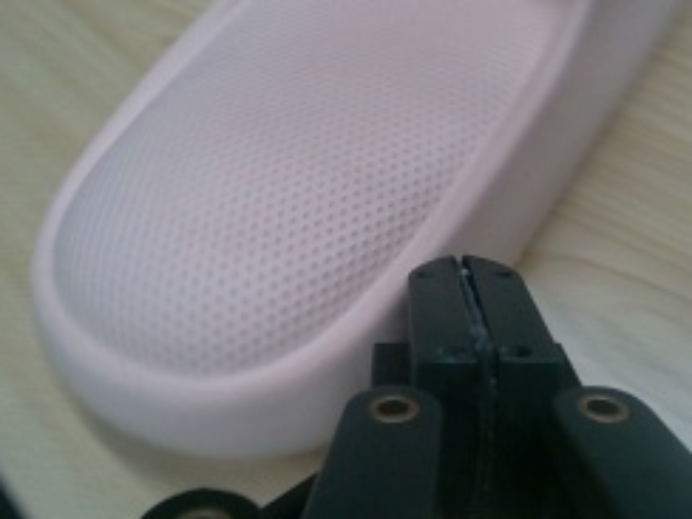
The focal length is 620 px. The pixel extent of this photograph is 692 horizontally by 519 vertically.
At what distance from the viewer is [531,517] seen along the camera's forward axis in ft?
0.234

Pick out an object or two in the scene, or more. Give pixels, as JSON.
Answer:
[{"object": "pink slipper", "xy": [330, 146]}]

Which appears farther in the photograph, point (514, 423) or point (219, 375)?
point (219, 375)

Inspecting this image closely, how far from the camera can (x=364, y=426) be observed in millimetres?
66

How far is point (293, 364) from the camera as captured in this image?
0.304 ft

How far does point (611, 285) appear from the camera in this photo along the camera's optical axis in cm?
12.1

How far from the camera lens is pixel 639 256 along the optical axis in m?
0.123

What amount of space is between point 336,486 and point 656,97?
0.129 metres

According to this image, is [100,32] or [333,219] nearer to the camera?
[333,219]

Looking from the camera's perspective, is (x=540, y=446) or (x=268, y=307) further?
(x=268, y=307)

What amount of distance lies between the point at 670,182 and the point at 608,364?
46mm

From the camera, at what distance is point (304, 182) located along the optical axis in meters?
0.107

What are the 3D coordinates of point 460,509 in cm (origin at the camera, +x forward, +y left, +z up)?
(7.2, -1.4, -3.0)

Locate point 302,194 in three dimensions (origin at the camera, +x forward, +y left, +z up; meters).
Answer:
(0.105, 0.007, 0.011)

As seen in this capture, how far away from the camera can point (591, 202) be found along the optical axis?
0.132 metres

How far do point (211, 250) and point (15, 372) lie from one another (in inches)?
2.76

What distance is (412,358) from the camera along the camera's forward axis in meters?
0.075

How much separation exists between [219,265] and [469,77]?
6.6 centimetres
